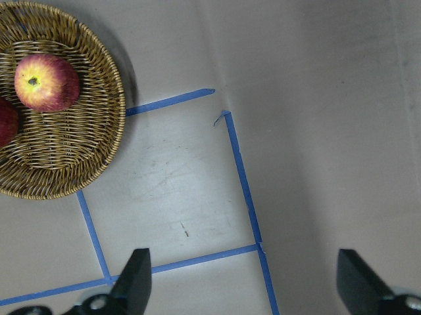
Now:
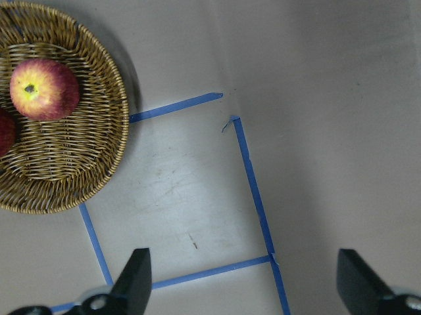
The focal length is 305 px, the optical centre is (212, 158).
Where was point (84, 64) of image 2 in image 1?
[84, 60]
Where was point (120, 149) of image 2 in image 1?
[117, 140]
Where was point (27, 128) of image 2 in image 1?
[29, 119]
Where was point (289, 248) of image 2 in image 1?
[276, 238]
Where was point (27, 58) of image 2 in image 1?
[31, 53]
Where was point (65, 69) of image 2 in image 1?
[66, 64]
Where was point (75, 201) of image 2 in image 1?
[73, 188]
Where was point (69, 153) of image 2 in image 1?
[69, 144]
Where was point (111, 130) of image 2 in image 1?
[109, 122]
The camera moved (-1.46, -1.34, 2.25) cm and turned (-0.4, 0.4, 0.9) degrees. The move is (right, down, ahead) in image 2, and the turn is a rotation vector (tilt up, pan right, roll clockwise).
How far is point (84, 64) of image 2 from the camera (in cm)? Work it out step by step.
Same point in image 1: (84, 60)
Lens distortion: small
Corrected for the turn = (84, 60) rotated by (0.4, -0.4, -0.9) degrees = (80, 59)
Parallax in y = 59 - 64 = -5 px, too small to triangulate
Estimated depth ≈ 38.4 cm
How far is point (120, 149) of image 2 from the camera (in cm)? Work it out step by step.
Same point in image 1: (117, 140)
Lens distortion: small
Corrected for the turn = (117, 140) rotated by (0.4, -0.4, -0.9) degrees = (114, 139)
Parallax in y = 139 - 149 = -10 px
Pixels from centre = 139 - 158 = -19 px
Depth = (focal length × move down - pixels from centre × move ahead) / parallax = (305 × (-1.34) - (-19) × 2.25) / (-10) = (-408.7 - (-42.75)) / (-10) = -365.95 / (-10) = 36.6 cm
